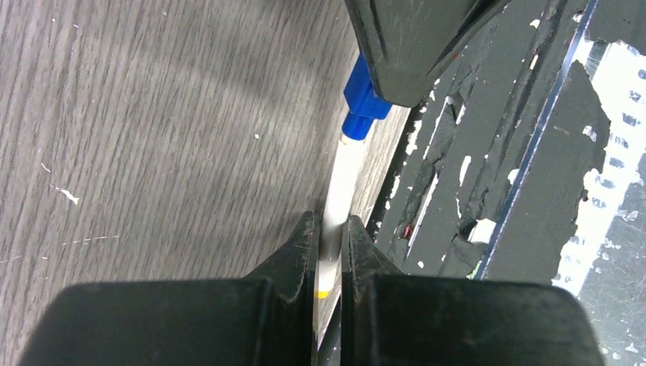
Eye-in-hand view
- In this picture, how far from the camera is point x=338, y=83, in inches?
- 5.6 in
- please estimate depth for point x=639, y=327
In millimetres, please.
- 202 mm
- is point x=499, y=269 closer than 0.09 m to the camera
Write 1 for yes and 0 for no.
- 0
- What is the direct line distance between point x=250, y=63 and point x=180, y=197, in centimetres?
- 5.9 cm
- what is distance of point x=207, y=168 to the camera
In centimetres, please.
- 13.9 cm
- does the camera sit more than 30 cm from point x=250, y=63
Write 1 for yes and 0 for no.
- 0
